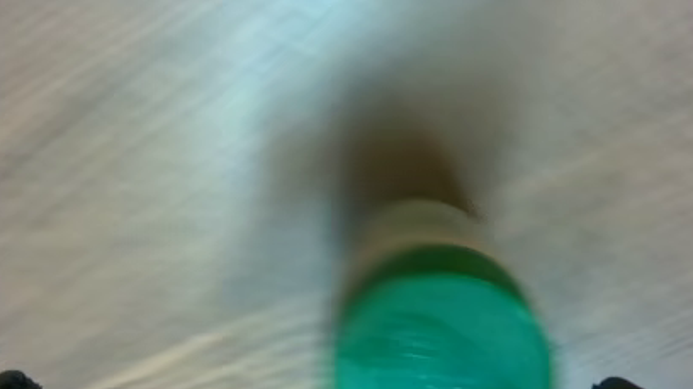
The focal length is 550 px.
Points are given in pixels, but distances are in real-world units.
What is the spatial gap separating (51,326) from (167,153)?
105 millimetres

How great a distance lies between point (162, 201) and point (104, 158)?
3.1cm

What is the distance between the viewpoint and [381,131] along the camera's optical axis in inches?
8.91

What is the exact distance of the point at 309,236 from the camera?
238 millimetres

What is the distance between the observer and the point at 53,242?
246 millimetres

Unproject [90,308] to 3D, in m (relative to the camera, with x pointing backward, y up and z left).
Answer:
(-0.252, -0.053, 0.120)

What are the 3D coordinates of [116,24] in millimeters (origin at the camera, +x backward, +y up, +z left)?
(-224, 70, 95)

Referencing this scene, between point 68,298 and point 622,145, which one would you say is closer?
point 622,145

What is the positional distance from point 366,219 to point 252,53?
0.273 ft

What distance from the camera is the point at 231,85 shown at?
226mm

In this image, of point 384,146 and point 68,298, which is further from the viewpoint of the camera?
point 68,298

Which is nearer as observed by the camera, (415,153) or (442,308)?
(442,308)

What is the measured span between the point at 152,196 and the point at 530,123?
0.16 m

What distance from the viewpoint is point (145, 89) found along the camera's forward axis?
0.750 feet

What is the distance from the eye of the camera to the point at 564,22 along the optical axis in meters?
0.21

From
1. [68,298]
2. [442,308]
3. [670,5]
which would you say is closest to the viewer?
[442,308]

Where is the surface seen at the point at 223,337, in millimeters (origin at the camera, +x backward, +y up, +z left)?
(-251, -66, 57)

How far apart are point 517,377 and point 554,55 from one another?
4.97 inches

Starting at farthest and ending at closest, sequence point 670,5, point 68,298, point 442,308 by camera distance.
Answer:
point 68,298
point 670,5
point 442,308

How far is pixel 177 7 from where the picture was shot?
22.0cm

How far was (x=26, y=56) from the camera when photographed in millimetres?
229

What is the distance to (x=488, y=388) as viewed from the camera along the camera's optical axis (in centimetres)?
15.5

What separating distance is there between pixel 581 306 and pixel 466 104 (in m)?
0.10
